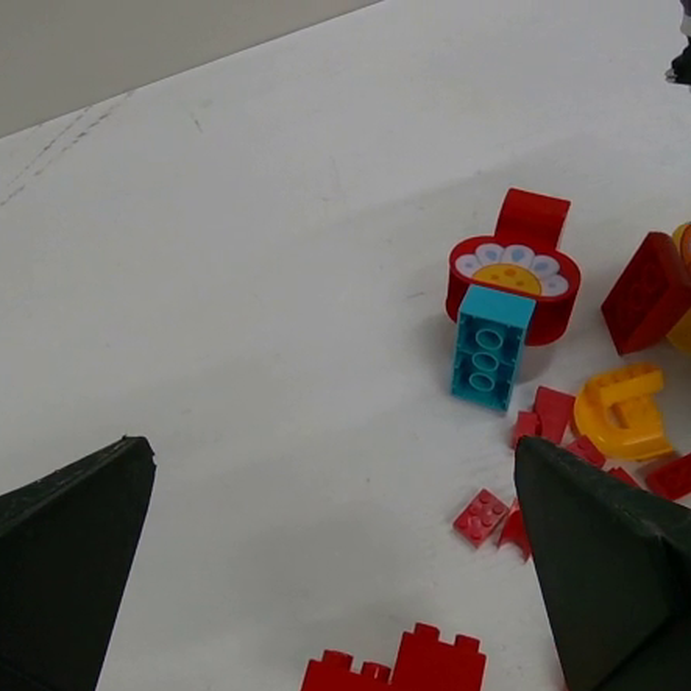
<question>Give the along-axis distance from the fingertip plane to the red block @ [654, 292].
[1] 0.087 metres
[2] 0.130 metres
[3] 0.059 metres</question>
<answer>[2]</answer>
<question>Give the along-axis distance from the fingertip plane to the red stepped brick @ [481, 518].
[1] 0.052 metres
[2] 0.027 metres
[3] 0.015 metres
[4] 0.008 metres</question>
<answer>[1]</answer>
<question>Need the left-right offset of the red stepped brick @ [481, 518] wrt the fingertips.
[1] 0.068 metres right
[2] 0.068 metres left</question>
<answer>[1]</answer>
<question>How far to the side of the end effector does the red block @ [654, 292] lie?
[1] 0.148 metres right
[2] 0.148 metres left</question>
<answer>[1]</answer>
